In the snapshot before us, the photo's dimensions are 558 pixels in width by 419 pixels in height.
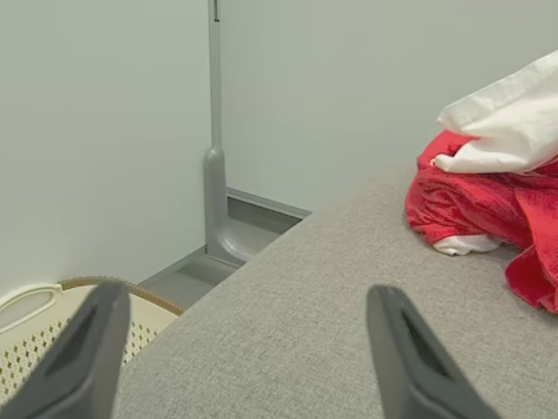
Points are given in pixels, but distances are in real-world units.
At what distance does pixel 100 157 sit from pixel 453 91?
520 mm

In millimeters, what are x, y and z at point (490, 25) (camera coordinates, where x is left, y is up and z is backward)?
(-286, 249, -839)

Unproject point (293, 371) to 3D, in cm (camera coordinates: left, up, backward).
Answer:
(-0.8, -8.7, -30.4)

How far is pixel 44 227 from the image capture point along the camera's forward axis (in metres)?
0.67

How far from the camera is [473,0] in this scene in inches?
33.05

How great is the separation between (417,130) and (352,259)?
58.3cm

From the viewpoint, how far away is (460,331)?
12.90 inches

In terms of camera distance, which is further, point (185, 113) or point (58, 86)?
point (185, 113)

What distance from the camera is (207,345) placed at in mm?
329

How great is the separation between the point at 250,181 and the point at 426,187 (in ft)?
2.44

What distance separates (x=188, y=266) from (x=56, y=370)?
2.912 feet

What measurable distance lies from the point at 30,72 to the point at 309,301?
1.404ft

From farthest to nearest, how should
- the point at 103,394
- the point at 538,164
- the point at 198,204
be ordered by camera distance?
the point at 198,204
the point at 538,164
the point at 103,394

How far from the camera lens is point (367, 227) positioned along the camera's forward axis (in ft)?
1.47

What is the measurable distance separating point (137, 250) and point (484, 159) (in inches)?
21.75

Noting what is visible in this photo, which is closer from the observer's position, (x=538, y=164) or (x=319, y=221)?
(x=538, y=164)

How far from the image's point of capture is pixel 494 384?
292mm

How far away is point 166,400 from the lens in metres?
0.30

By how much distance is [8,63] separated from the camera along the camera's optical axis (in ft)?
1.92

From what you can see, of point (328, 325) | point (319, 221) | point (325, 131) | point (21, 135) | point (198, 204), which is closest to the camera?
point (328, 325)

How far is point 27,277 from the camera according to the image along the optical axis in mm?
663

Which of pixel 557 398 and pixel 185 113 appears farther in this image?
pixel 185 113

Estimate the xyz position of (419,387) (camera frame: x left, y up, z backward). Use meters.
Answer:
(-0.020, -0.025, -0.081)
